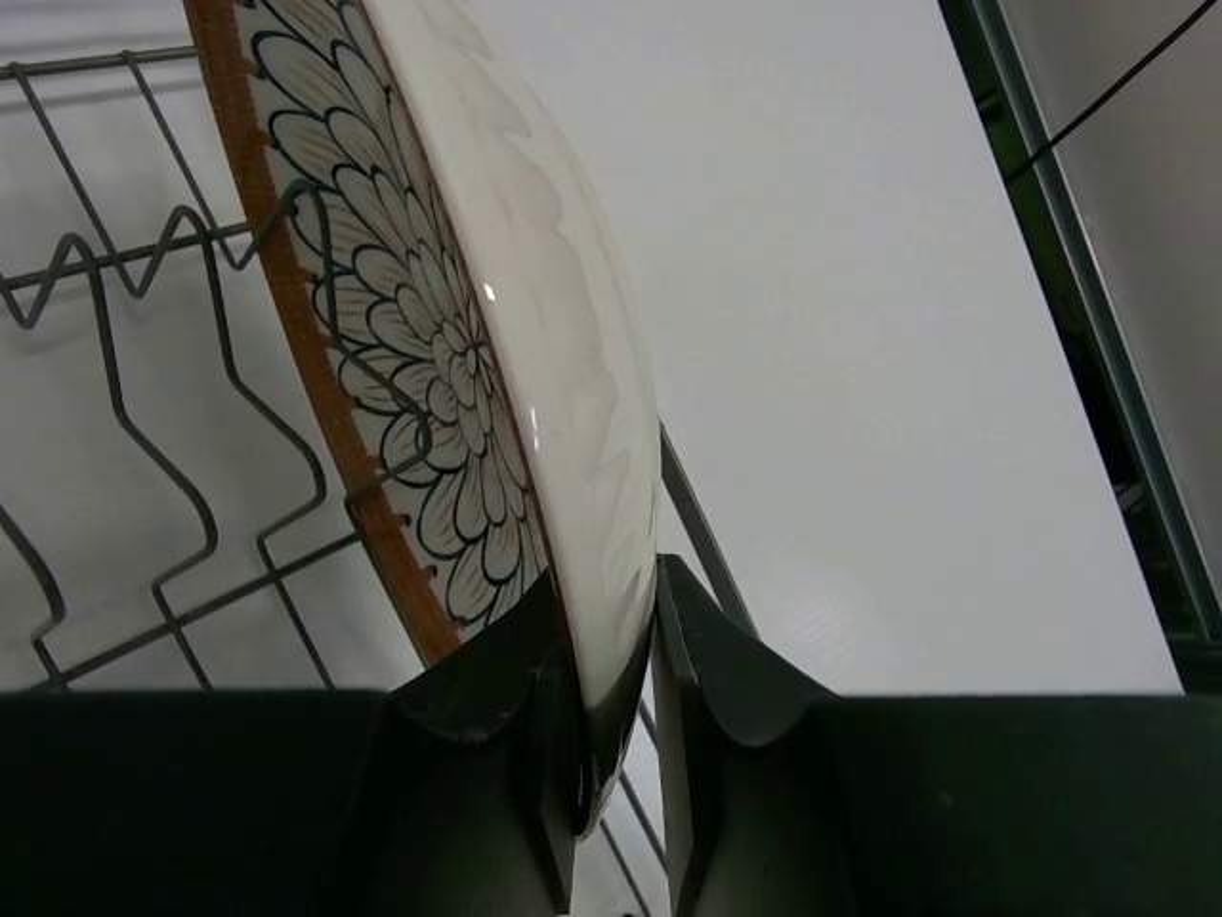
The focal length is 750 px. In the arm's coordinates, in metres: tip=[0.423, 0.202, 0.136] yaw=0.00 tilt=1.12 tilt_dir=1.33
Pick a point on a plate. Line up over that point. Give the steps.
Plate: at (478, 266)
Where the gripper would land: (435, 600)
Gap right in the image ~ -0.044 m (measured parallel to the ground, though from here the point appears right of the landing spot)
Gap up in the image ~ 0.029 m
Image right, in the arm's axes = (cos(yaw), sin(yaw)) = (cos(0.00), sin(0.00)) = (1.000, 0.000)
Image up, in the arm's axes = (-sin(yaw), cos(yaw)) = (0.000, 1.000)
Move = gap right * image right + gap up * image up = -0.044 * (1.000, 0.000) + 0.029 * (0.000, 1.000) = (-0.044, 0.029) m
Target = tip + move = (0.423, 0.202) + (-0.044, 0.029) = (0.379, 0.231) m
Length of the move = sqrt((-0.044)**2 + 0.029**2) = 0.053 m
Lined up before the move (within 0.02 m)? 0.053 >= 0.02, so no
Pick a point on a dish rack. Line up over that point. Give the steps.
Dish rack: at (107, 276)
Where the gripper would land: (435, 600)
Gap right in the image ~ -0.115 m
Gap up in the image ~ 0.105 m
Image right, in the arm's axes = (cos(yaw), sin(yaw)) = (cos(0.00), sin(0.00)) = (1.000, 0.000)
Image up, in the arm's axes = (-sin(yaw), cos(yaw)) = (0.000, 1.000)
Move = gap right * image right + gap up * image up = -0.115 * (1.000, 0.000) + 0.105 * (0.000, 1.000) = (-0.115, 0.105) m
Target = tip + move = (0.423, 0.202) + (-0.115, 0.105) = (0.308, 0.307) m
Length of the move = sqrt((-0.115)**2 + 0.105**2) = 0.156 m
Lined up before the move (within 0.02 m)? 0.156 >= 0.02, so no
